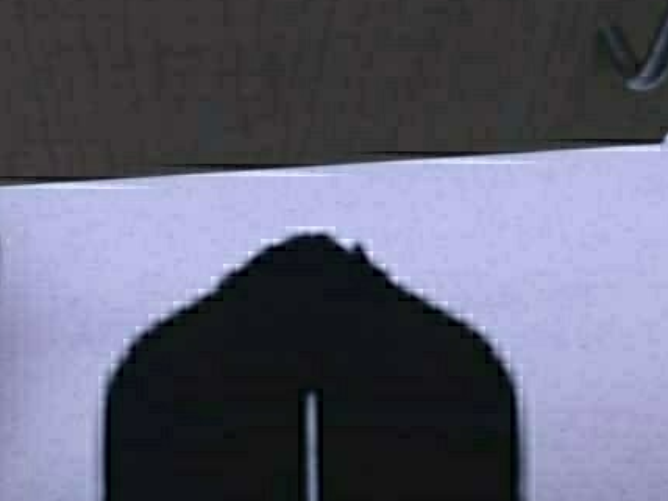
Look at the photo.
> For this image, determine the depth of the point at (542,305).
29.7 inches, roughly.
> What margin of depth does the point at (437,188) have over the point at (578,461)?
Approximately 5.8 inches.
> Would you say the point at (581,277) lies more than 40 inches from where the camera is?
No.
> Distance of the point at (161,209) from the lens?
31.4 inches or so.
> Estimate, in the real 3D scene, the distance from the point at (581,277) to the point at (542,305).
It comes to 1.6 inches.
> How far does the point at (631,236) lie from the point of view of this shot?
31.4 inches or so.
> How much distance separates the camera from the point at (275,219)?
It's 31.3 inches away.
